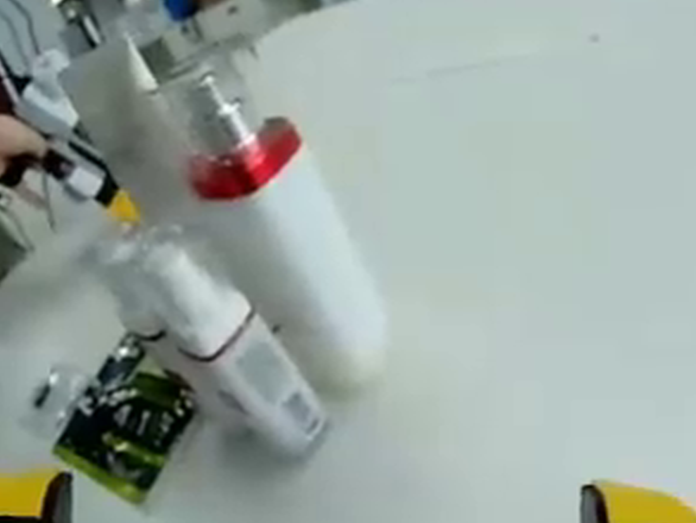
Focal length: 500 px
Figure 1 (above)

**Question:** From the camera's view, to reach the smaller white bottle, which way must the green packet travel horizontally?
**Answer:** Right

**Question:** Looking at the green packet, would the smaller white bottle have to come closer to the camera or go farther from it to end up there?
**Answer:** Farther

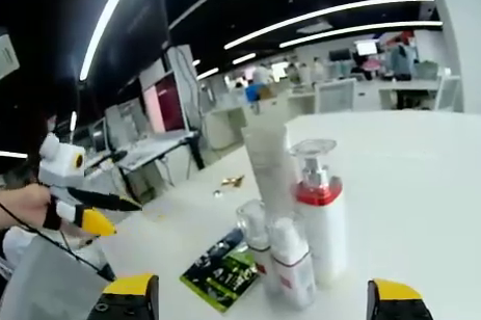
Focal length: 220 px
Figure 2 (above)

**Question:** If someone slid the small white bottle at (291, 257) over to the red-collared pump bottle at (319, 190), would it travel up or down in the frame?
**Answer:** Up

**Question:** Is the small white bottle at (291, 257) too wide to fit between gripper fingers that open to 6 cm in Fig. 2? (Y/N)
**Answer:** N

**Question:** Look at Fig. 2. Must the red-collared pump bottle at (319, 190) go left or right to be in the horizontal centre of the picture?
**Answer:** Left

